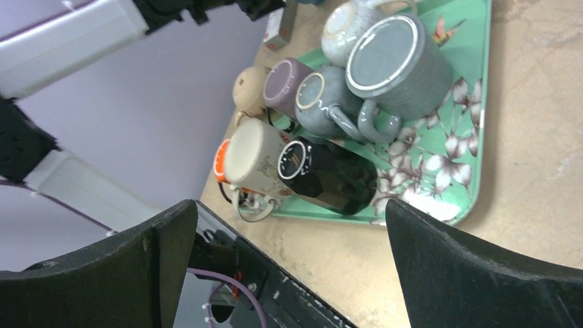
> If a robot sorting these two by position mixed up its rule and ordered them left-to-right instead of right-to-left, which comes first, the cream mug at <259, 141> or the big grey mug at <398, 76>?
The cream mug.
> If the image is turned a quarter turn clockwise, does the big grey mug at <398, 76> end up lower or higher than the purple mug at <287, 74>?
Lower.
> A crop window starts centred on the image; to bring it closer to the green flowered tray at <428, 164>, should it slide left or right?
Right.
> If objects were handed over in order from the top of the image to the bottom, which of the cream mug at <259, 141> or the purple mug at <287, 74> would be handed over last?
The cream mug.
